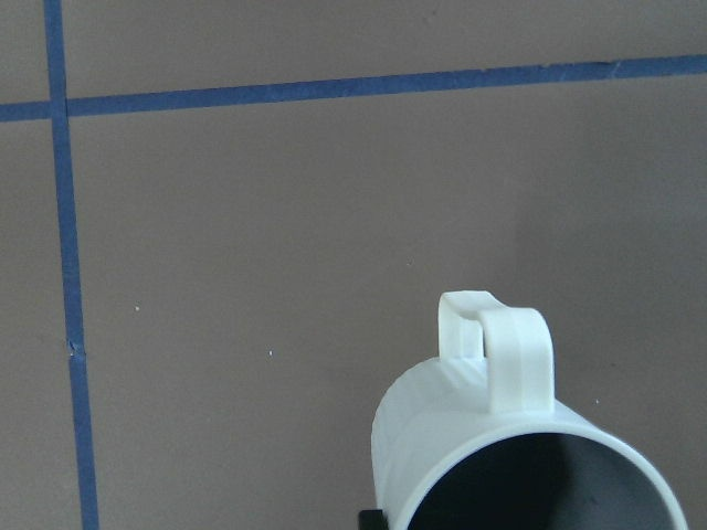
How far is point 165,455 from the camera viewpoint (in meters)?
0.290

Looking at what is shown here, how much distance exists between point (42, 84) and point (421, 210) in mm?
221

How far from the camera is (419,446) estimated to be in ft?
0.603

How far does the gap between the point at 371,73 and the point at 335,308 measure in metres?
0.129

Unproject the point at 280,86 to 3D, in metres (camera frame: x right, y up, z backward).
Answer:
(-0.040, 0.099, -0.279)

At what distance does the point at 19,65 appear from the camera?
11.17 inches

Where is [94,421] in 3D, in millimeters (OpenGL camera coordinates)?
(-147, -87, -291)

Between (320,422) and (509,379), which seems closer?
(509,379)

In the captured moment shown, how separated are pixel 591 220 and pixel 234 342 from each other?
8.10 inches

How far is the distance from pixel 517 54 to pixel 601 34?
46mm

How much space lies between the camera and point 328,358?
0.934 feet

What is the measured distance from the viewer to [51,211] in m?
0.287

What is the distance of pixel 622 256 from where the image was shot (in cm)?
27.7

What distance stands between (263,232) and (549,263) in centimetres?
15.7

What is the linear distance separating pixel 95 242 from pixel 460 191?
20.4 centimetres

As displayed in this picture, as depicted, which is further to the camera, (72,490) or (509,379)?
(72,490)

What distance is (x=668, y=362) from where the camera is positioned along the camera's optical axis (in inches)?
10.96

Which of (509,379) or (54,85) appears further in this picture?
(54,85)

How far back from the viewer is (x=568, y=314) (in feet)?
0.916

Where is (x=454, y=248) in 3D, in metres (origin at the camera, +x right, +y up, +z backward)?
(0.055, 0.010, -0.280)

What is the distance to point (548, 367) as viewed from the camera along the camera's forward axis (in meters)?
0.186
